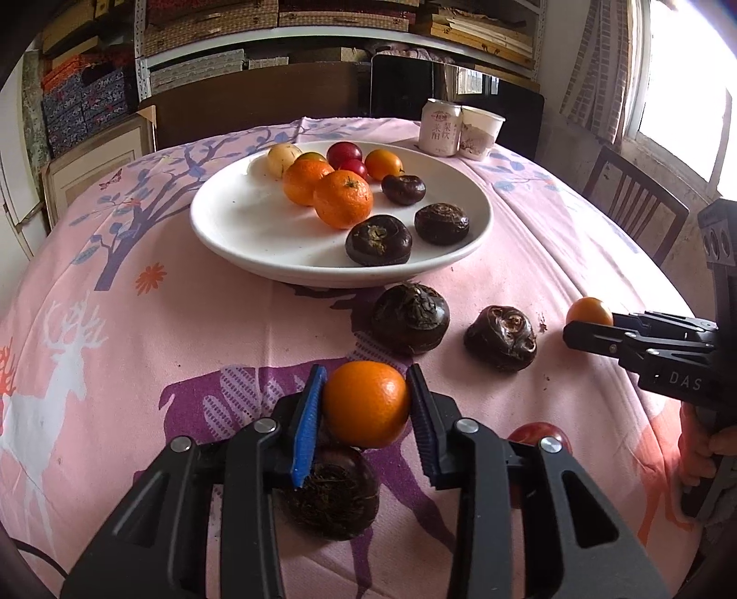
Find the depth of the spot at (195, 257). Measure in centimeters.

~20cm.

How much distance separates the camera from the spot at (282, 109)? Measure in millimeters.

~882mm.

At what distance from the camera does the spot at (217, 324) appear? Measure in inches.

~6in.

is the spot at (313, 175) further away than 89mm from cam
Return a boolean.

True

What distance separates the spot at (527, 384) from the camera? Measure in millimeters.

~144mm.

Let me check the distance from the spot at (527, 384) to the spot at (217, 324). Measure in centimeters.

~19cm.

